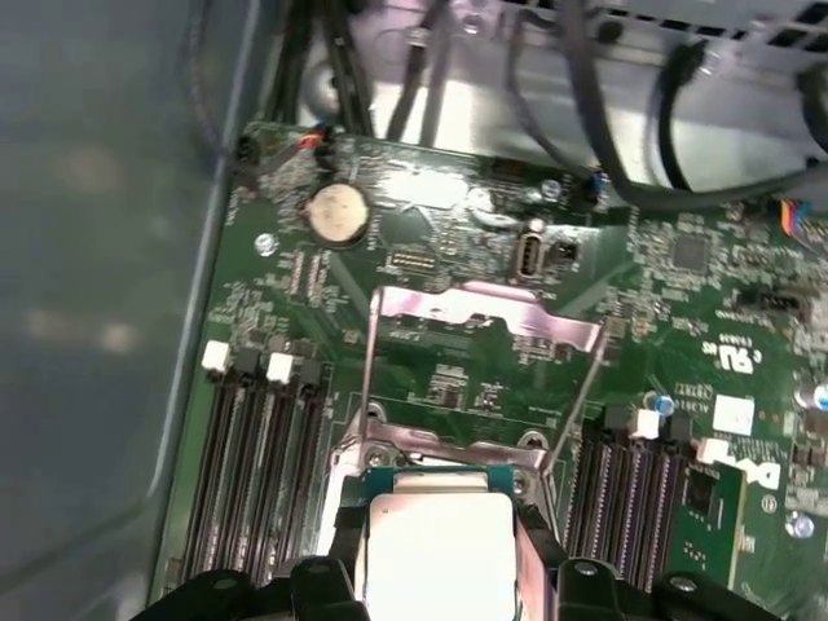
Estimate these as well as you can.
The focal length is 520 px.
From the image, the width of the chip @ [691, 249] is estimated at 1.2 cm.
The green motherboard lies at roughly 17.8 cm from the camera.
